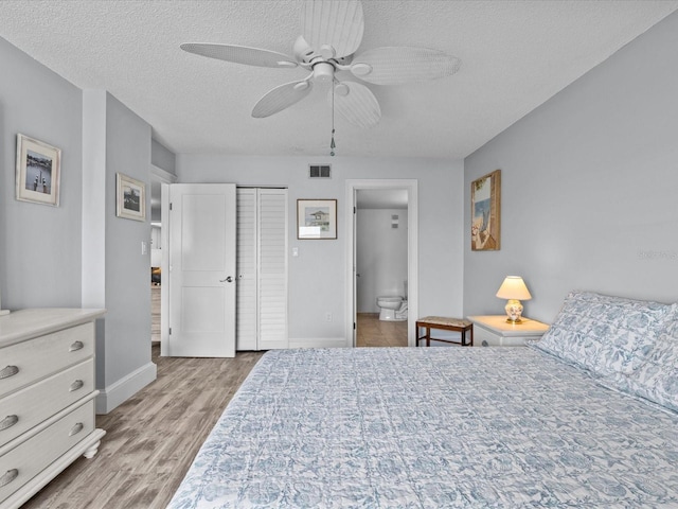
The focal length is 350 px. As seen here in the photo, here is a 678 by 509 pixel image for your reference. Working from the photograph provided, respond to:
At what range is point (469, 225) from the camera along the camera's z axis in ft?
14.3

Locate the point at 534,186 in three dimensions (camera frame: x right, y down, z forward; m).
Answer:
(1.66, -0.58, 3.00)

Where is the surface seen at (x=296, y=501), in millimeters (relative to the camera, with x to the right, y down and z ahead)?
(-105, 601, 865)

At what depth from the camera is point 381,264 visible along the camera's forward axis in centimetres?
742

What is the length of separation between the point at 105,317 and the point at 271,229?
213 centimetres

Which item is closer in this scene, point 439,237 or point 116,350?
point 116,350

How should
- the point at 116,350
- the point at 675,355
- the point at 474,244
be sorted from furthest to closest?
the point at 474,244 → the point at 116,350 → the point at 675,355

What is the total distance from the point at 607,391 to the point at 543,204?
67.9 inches

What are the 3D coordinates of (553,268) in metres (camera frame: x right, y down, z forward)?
(1.66, 0.11, 2.74)

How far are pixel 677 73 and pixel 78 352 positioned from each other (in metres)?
3.46

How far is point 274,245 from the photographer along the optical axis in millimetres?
4461

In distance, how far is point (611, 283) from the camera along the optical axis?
2166 millimetres

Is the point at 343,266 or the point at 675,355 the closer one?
the point at 675,355

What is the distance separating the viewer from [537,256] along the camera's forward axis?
2949 millimetres

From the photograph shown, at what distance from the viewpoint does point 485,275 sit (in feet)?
12.9

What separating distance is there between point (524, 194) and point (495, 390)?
7.15 ft

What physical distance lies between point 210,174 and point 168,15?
8.87 ft

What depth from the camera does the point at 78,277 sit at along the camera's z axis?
8.67 feet

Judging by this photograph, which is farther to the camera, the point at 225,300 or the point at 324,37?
the point at 225,300

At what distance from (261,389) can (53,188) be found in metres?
2.05

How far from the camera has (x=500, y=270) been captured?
11.8 feet

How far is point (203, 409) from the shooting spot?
280 cm

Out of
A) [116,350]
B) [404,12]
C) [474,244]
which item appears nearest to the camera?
[404,12]
